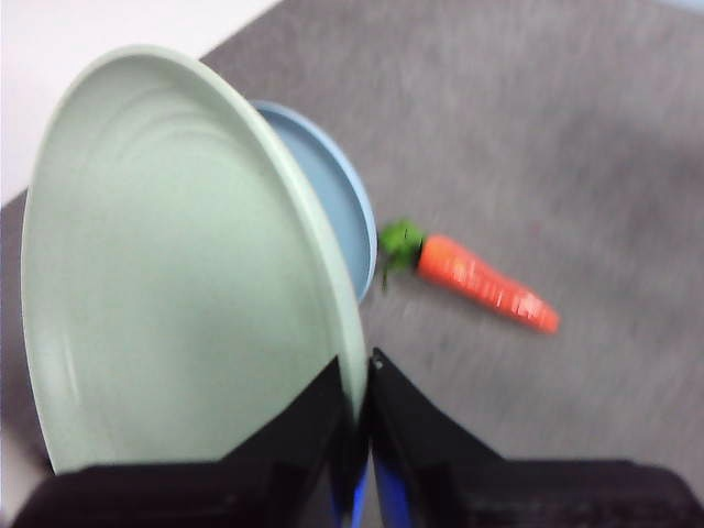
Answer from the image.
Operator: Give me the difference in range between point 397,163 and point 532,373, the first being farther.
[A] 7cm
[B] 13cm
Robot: B
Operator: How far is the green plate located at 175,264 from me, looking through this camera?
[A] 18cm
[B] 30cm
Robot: A
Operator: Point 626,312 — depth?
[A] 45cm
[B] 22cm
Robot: A
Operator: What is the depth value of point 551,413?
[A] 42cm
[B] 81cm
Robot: A
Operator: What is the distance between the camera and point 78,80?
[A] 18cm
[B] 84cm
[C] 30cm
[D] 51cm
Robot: A
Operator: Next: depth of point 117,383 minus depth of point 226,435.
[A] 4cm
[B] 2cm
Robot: A
